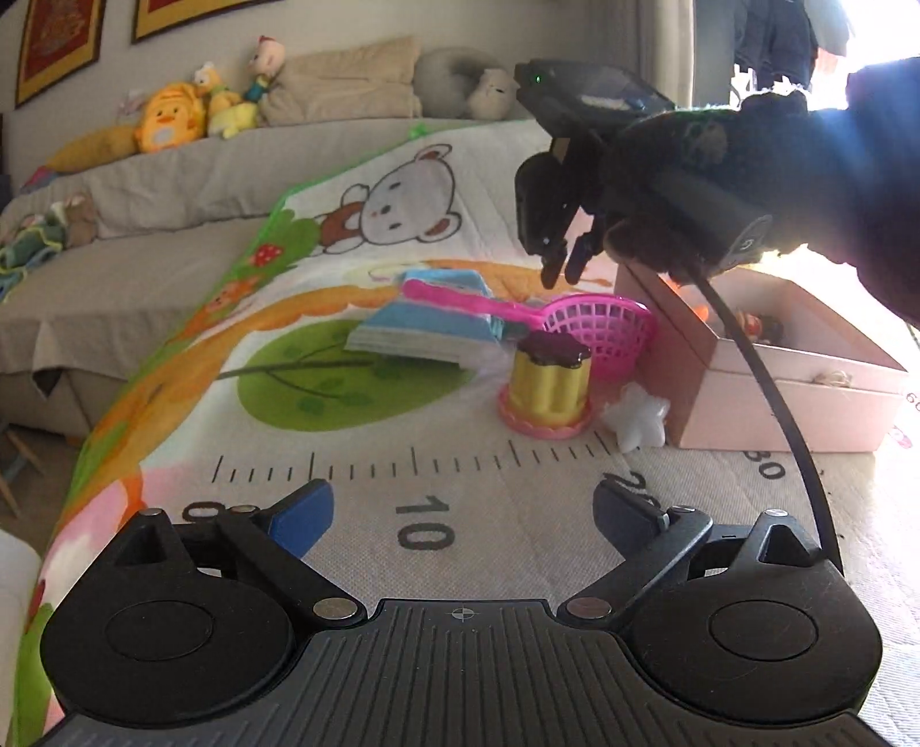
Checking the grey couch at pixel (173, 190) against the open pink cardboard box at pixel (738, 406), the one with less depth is the open pink cardboard box.
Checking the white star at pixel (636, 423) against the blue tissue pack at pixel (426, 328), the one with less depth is the white star.
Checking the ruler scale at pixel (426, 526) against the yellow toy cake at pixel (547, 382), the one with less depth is the ruler scale.
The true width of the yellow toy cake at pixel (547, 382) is 1.7 in.
